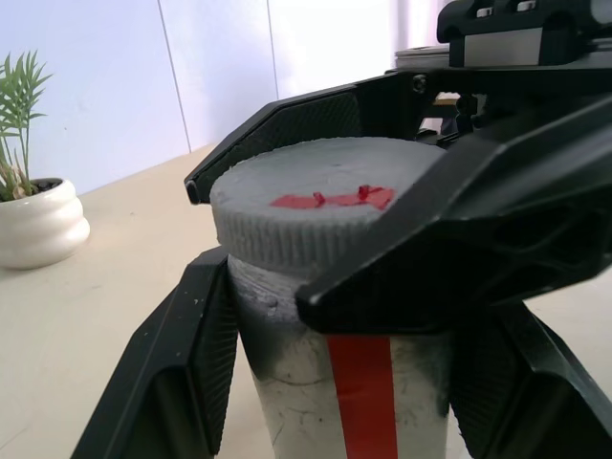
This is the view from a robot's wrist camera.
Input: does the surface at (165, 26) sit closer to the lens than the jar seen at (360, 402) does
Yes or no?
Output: no
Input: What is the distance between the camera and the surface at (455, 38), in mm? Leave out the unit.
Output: 105
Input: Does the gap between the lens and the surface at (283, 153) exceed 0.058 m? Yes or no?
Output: yes
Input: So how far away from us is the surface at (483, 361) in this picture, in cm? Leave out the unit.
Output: 7
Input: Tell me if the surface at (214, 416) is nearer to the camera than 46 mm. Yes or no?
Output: no
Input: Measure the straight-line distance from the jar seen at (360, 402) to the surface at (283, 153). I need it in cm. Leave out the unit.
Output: 5
